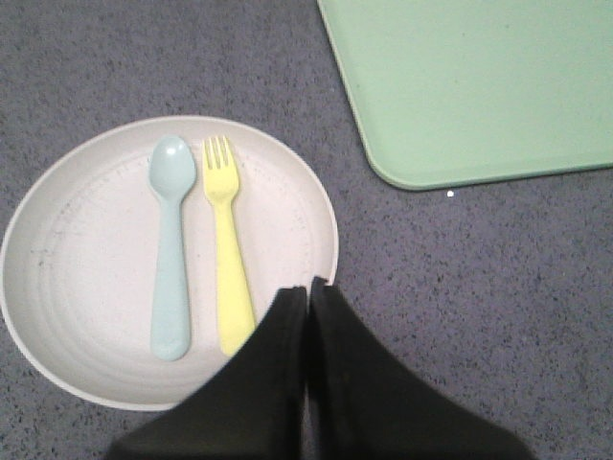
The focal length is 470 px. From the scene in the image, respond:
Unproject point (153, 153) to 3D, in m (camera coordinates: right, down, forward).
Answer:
(-0.110, -0.039, 0.339)

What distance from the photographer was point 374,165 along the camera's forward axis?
1.134ft

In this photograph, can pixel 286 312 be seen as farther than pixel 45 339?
No

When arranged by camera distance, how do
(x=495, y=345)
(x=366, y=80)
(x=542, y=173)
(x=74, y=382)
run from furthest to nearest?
(x=366, y=80), (x=542, y=173), (x=495, y=345), (x=74, y=382)

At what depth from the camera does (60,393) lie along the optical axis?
264 mm

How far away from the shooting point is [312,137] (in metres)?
0.37

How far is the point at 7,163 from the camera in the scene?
0.34 meters

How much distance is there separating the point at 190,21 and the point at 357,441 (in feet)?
1.44

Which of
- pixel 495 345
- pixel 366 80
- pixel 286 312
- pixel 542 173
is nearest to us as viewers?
pixel 286 312

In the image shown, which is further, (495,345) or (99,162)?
(99,162)

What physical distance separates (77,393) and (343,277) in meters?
0.17

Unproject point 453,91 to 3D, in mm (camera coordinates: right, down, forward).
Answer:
(125, -100, 403)

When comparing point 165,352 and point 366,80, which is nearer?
point 165,352

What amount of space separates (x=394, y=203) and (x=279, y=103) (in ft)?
0.42

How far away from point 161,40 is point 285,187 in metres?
0.19

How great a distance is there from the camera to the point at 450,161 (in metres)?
0.36

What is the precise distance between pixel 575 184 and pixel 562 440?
18.9 cm

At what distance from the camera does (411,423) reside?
6.3cm

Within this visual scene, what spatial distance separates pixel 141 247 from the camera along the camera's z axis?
31.3cm

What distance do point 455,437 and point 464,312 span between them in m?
0.26

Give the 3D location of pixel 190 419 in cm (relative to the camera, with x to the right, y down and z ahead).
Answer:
(-1.6, 2.8, 6.4)

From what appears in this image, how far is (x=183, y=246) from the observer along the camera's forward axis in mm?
316

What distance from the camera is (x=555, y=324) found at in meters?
0.30
